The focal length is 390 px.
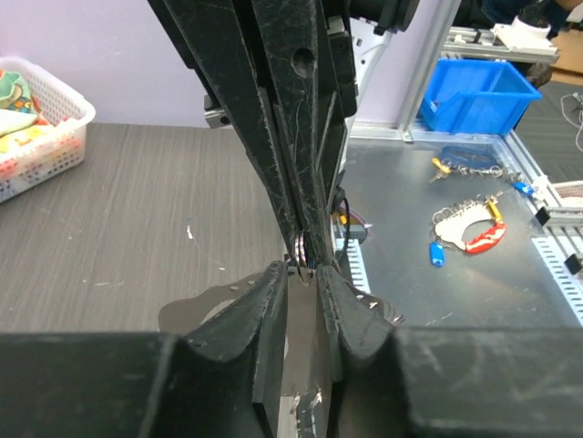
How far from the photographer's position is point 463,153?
0.867 m

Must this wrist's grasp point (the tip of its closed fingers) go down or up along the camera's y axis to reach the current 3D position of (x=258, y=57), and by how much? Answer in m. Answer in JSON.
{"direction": "up", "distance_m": 0.078}

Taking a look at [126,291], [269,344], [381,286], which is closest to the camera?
[269,344]

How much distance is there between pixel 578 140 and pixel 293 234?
122.18 inches

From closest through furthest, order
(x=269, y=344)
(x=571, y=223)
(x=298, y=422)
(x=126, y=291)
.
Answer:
1. (x=269, y=344)
2. (x=298, y=422)
3. (x=126, y=291)
4. (x=571, y=223)

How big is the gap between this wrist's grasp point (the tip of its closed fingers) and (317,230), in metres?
0.017

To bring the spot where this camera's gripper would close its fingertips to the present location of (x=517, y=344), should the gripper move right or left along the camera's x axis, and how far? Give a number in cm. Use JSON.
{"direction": "right", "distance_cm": 1.7}

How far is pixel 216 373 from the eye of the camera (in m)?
0.047

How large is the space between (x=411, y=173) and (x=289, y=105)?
0.709m

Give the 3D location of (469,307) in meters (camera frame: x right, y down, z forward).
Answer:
(0.278, 0.139, 0.601)

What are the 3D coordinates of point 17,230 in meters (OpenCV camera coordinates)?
(-0.422, 0.018, 0.617)

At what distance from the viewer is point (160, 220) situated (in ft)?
2.161

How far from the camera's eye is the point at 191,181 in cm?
72.9

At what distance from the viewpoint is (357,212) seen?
0.716m

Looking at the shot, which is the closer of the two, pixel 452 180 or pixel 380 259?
pixel 380 259

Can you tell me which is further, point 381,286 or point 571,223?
point 571,223

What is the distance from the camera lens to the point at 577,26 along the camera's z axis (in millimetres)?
4008

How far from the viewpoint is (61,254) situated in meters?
0.597

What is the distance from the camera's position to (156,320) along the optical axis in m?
0.542

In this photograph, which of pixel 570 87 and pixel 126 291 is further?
pixel 570 87

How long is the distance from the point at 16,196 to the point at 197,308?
1.225ft

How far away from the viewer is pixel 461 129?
908mm

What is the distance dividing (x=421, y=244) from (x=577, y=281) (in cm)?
27.6

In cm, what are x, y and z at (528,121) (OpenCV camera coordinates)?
(163.5, -66.8, 263.5)

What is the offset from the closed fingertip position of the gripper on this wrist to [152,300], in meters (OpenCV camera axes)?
(-0.199, 0.097, 0.412)

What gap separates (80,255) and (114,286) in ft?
0.262

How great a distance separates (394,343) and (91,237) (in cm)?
67.0
